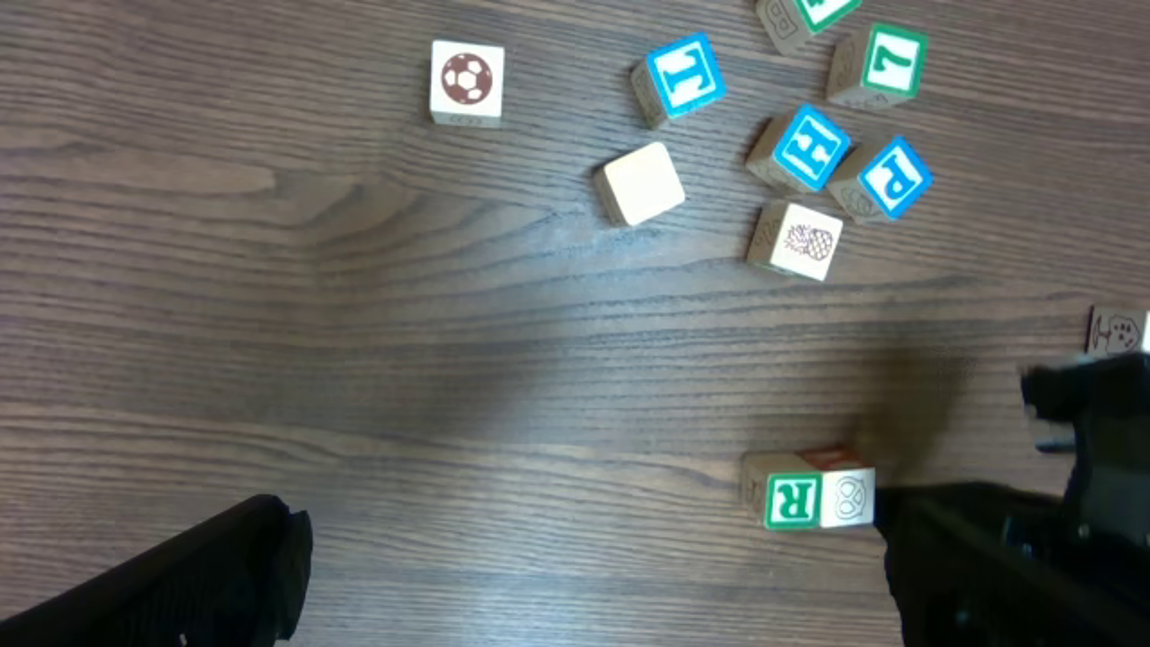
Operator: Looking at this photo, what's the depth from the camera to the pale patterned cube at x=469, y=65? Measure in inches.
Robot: It's about 9.8 inches away.
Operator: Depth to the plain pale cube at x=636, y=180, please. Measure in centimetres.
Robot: Somewhere near 26.3 centimetres.
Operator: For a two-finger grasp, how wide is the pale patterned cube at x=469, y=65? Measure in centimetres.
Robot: Close to 3.0 centimetres.
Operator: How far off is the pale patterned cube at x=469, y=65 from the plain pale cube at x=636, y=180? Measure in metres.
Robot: About 0.087 metres apart.
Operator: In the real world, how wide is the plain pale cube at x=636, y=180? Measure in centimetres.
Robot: About 3.5 centimetres across.
